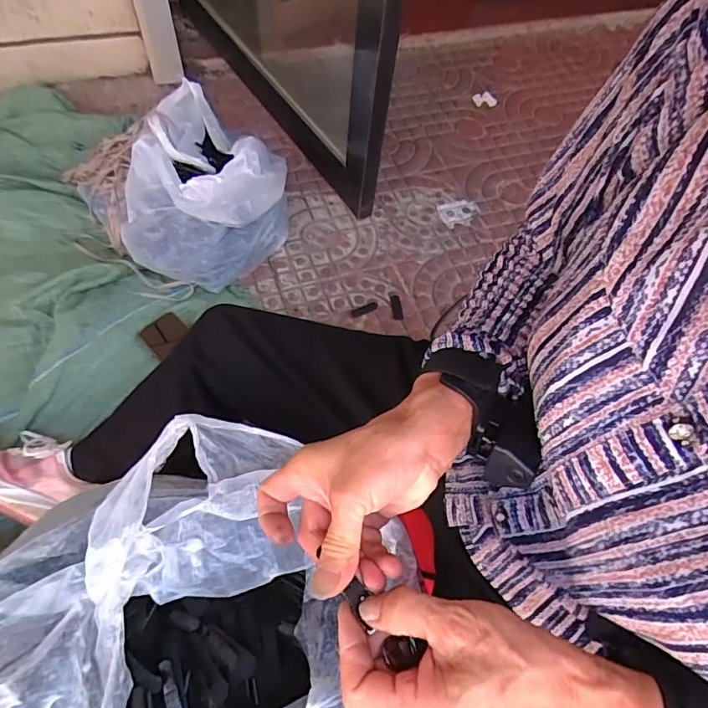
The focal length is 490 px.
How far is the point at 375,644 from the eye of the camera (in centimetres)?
26.7

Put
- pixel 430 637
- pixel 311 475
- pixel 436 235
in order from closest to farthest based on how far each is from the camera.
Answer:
pixel 430 637
pixel 311 475
pixel 436 235

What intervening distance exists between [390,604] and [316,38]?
72.39 inches

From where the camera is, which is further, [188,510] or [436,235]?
[436,235]

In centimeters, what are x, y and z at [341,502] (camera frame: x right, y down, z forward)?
(-0.7, 8.3, 27.1)

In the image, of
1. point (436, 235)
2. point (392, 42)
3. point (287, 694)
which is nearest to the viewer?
point (287, 694)

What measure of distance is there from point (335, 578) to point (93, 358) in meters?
0.74

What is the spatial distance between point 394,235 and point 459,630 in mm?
970

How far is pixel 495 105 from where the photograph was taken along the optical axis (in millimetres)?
1501

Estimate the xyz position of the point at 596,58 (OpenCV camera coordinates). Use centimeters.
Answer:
(83.6, -102.1, 168.0)

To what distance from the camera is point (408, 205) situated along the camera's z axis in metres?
1.20

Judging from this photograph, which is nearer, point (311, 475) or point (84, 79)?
point (311, 475)

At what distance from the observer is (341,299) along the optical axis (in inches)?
39.52

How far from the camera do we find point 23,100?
1.07m

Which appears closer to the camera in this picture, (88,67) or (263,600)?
(263,600)

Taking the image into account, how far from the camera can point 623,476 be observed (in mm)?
226

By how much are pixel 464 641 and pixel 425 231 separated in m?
1.00

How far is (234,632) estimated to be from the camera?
410 millimetres

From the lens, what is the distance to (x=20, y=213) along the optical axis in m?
0.95

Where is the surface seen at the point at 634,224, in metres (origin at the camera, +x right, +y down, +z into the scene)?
(0.124, -0.057, 0.214)

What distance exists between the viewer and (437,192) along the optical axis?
122.7cm

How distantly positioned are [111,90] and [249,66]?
1.284ft

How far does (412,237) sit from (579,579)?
37.07 inches
